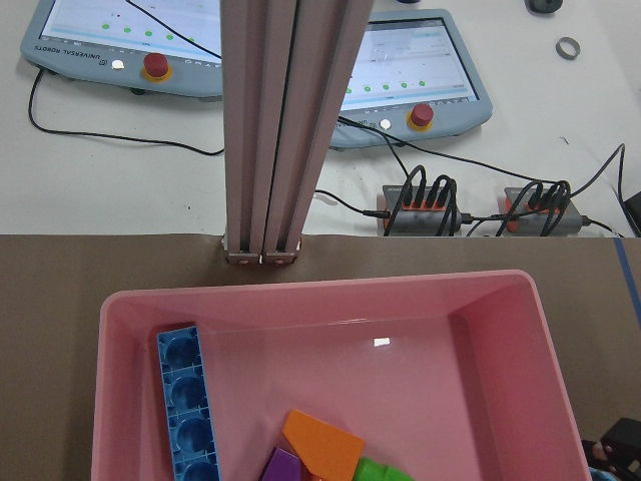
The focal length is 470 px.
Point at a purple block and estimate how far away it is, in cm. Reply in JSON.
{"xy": [283, 466], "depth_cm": 34.9}
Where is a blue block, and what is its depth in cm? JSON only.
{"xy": [190, 423], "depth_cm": 35.3}
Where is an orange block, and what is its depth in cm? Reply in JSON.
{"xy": [328, 450], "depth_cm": 35.9}
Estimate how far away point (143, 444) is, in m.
0.370
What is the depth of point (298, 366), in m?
0.413
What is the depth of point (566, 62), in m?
0.797
